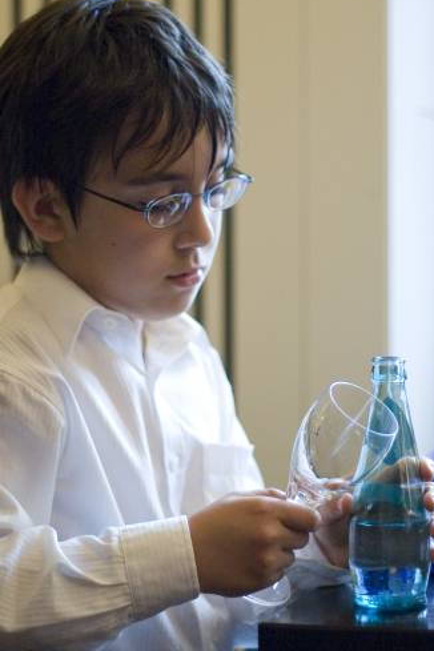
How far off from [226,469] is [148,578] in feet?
1.36

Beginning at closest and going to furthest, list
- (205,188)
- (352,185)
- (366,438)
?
(366,438)
(205,188)
(352,185)

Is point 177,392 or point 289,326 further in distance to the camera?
point 289,326

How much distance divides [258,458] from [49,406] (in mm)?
854

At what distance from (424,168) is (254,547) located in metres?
1.16

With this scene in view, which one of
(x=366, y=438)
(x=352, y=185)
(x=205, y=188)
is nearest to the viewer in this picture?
(x=366, y=438)

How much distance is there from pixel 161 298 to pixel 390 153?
74 cm

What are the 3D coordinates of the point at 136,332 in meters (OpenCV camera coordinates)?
(-0.09, 0.01, 1.43)

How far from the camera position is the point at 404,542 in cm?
104

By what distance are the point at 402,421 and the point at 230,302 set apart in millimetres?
1022

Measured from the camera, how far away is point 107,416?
1.33 metres

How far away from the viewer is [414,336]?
2063mm

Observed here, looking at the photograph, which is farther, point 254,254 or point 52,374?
point 254,254

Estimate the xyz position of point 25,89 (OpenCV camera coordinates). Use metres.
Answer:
(-0.21, -0.25, 1.34)

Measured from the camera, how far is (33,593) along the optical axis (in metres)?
1.10

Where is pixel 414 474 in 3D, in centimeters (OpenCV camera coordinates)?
(17, 13, 107)

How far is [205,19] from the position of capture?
2.04 metres

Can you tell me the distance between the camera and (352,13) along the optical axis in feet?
6.46

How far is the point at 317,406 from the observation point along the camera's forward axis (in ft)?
3.69

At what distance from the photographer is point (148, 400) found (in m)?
1.41

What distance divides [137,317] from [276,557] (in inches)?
15.6

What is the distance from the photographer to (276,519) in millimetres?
1098
